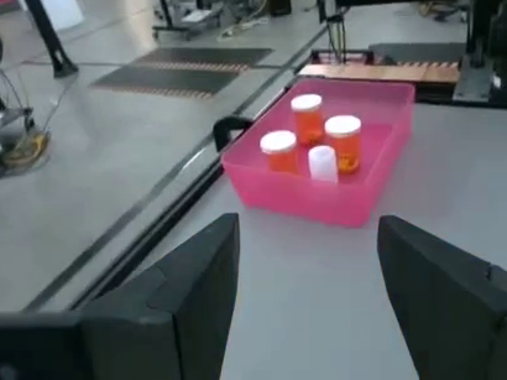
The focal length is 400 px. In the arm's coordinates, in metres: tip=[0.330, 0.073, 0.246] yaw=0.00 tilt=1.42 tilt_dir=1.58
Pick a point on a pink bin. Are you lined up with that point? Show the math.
Pink bin: at (351, 187)
Going straight down, the gripper lands: below the image
Gap right in the image ≈ 0.052 m
Gap up in the image ≈ 0.261 m
Image right, in the arm's axes = (cos(yaw), sin(yaw)) = (cos(0.00), sin(0.00)) = (1.000, 0.000)
Image up, in the arm's axes = (-sin(yaw), cos(yaw)) = (0.000, 1.000)
Move = gap right · image right + gap up · image up = 0.052 · (1.000, 0.000) + 0.261 · (0.000, 1.000) = (0.052, 0.261) m
Target = tip + move = (0.330, 0.073) + (0.052, 0.261) = (0.382, 0.334) m
Length of the move = √(0.052² + 0.261²) = 0.266 m
Lined up (within 0.02 m)? 0.266 ≥ 0.02, so no
